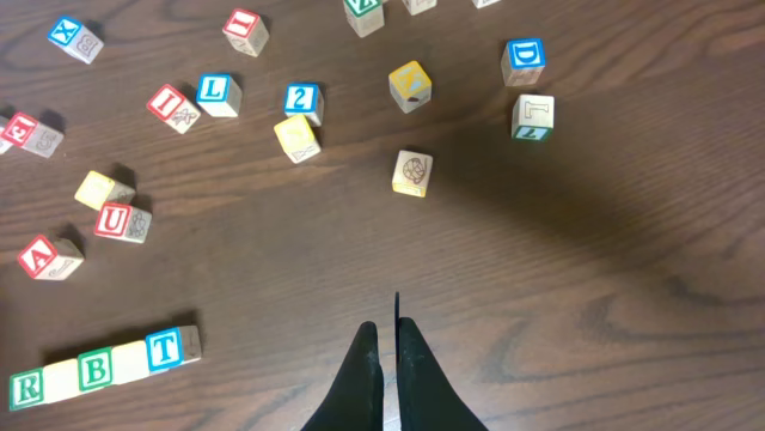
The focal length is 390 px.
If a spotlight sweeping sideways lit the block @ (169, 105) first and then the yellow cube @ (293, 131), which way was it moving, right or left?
right
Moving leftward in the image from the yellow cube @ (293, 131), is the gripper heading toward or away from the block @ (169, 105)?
toward
